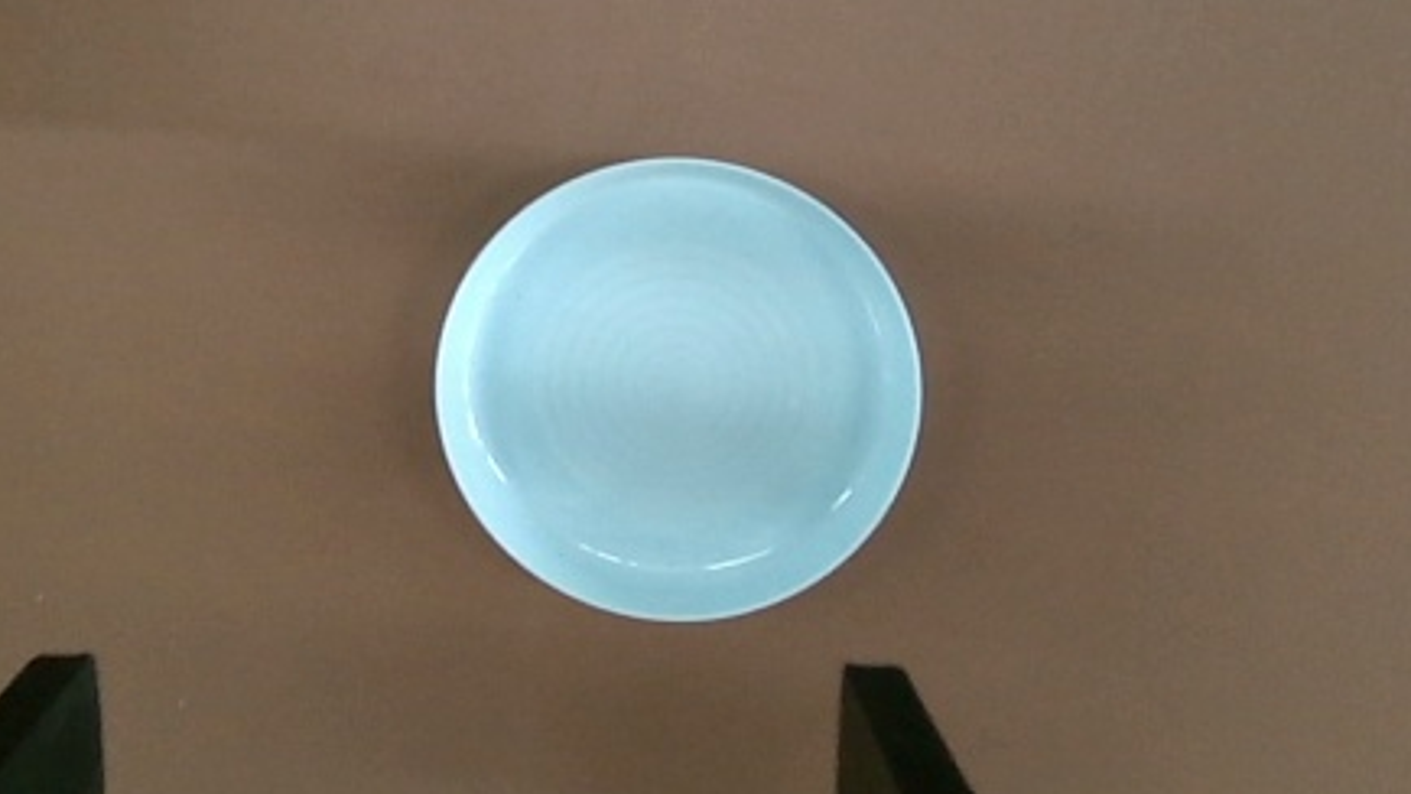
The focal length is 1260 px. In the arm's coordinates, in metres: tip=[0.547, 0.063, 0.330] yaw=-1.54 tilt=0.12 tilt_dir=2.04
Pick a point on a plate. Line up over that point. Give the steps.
Plate: pixel (681, 392)
Where the gripper would land: (623, 249)
Gap right in the picture ≈ 0.022 m
Gap up in the picture ≈ -0.058 m
Picture right, in the arm's axes = (cos(yaw), sin(yaw)) = (cos(-1.54), sin(-1.54)) = (0.031, -1.000)
Picture up, in the arm's axes = (-sin(yaw), cos(yaw)) = (1.000, 0.031)
Move = gap right · picture right + gap up · picture up = 0.022 · (0.031, -1.000) + (-0.058) · (1.000, 0.031) = (-0.057, -0.024) m
New position = tip + move = (0.547, 0.063) + (-0.057, -0.024) = (0.490, 0.039) m
Length of the move = √((-0.057)² + (-0.024)²) = 0.062 m
Lined up to begin with (within 0.02 m)? 0.062 ≥ 0.02, so no
